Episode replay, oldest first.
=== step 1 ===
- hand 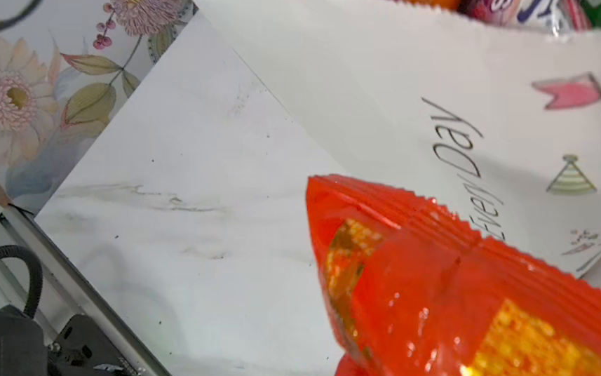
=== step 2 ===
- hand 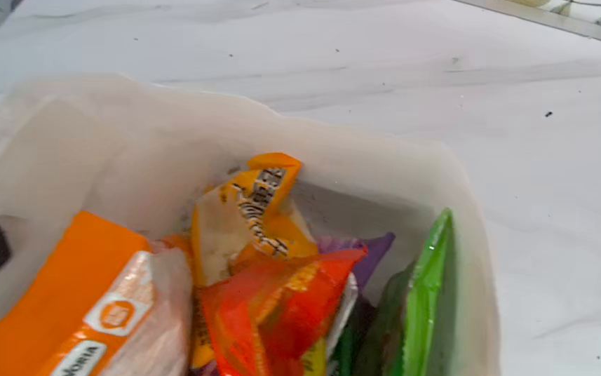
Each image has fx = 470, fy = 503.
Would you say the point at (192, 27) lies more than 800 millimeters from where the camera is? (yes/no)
No.
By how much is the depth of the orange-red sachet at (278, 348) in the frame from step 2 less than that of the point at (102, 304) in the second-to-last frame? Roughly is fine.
340 millimeters.
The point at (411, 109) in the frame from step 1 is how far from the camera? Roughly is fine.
148 millimeters.
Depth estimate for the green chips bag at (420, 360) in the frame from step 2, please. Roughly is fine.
183 millimeters.
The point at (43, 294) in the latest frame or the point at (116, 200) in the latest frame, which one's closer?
The point at (43, 294) in the latest frame.
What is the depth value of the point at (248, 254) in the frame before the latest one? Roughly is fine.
452 millimeters.
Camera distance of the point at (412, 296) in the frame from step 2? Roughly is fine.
189 millimeters.
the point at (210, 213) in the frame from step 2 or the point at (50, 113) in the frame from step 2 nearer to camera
The point at (50, 113) in the frame from step 2.
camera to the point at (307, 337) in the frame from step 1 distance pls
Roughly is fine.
387 millimeters.
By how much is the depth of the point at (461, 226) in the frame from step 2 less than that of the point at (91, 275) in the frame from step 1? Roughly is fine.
372 millimeters.
